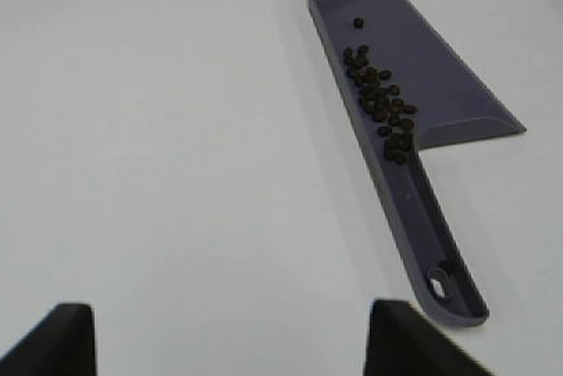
From the camera, how far is the dustpan?
20.4 inches
Checking alignment with the dustpan: does the arm go left or right?
Right
